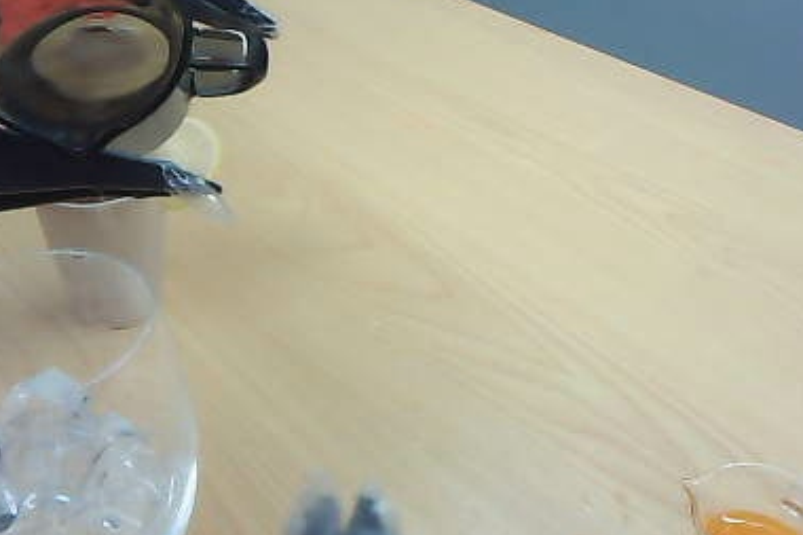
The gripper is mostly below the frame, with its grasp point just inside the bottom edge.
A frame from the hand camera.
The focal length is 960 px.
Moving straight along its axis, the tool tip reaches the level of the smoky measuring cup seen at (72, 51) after 171 mm.
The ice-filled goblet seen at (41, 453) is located 190 mm from the end effector's fingertips.
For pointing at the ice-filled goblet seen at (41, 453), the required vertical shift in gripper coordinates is down.
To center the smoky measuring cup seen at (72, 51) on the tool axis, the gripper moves 93 mm to the left and 33 mm down.
